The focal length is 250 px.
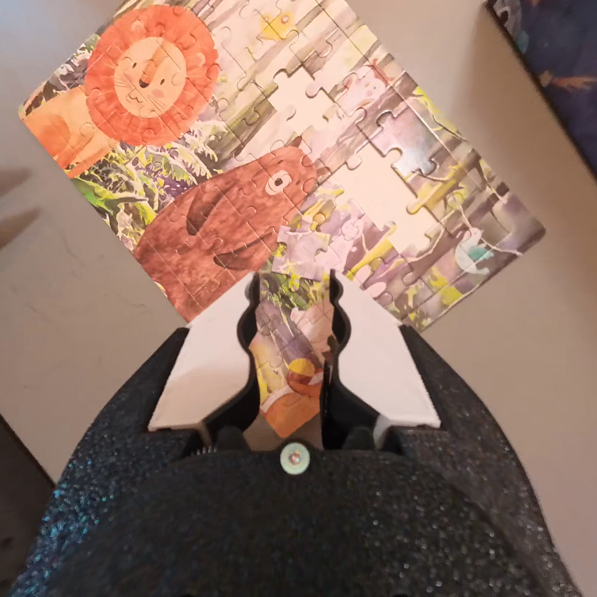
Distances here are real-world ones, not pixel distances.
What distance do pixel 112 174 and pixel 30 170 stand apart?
0.065 metres

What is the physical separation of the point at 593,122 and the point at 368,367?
7.79 inches

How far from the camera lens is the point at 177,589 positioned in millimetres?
37

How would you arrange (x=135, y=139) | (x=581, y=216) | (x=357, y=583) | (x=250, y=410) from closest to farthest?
(x=357, y=583) < (x=250, y=410) < (x=581, y=216) < (x=135, y=139)

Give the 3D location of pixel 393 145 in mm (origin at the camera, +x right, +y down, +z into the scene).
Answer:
(61, -99, 162)

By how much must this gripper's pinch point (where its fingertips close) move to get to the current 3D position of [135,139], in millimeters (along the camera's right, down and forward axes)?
(-114, -97, 24)

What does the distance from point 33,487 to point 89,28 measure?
329mm

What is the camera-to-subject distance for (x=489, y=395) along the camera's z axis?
0.529ft

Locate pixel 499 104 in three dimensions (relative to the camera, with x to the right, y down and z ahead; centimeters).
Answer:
(12.5, -12.0, 15.5)

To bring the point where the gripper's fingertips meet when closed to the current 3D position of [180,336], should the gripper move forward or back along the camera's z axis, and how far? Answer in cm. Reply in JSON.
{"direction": "back", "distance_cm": 6.4}

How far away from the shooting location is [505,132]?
0.510 ft

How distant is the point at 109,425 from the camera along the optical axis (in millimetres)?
61

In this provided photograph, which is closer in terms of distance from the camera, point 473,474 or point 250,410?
point 473,474

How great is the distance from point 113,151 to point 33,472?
24.1 cm

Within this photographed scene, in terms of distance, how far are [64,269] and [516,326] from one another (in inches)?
12.39

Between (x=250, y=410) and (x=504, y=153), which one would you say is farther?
(x=504, y=153)

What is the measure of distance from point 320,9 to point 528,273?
21.5 centimetres

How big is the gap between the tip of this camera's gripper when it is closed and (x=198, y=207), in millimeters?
87

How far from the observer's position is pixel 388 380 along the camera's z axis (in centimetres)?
7.2

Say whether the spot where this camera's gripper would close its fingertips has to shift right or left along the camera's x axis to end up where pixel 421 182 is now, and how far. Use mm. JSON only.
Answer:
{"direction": "right", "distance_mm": 80}

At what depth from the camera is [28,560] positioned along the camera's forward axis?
17.3 cm

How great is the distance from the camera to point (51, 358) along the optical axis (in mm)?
188

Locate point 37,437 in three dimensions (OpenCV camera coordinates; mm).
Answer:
(-199, 106, 191)

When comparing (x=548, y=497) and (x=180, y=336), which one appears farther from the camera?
(x=548, y=497)

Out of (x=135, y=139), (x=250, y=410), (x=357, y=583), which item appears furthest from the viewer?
(x=135, y=139)

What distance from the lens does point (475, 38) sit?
0.509 ft

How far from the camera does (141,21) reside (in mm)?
172
